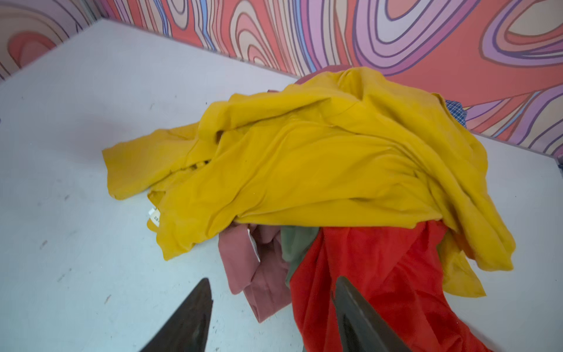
To move the cloth at (391, 163) farther from the middle of the picture, which way would it have to go, right or left?
right

For someone being photographed and looking back at this camera, is the red garment at (388, 259) on their left or right?
left

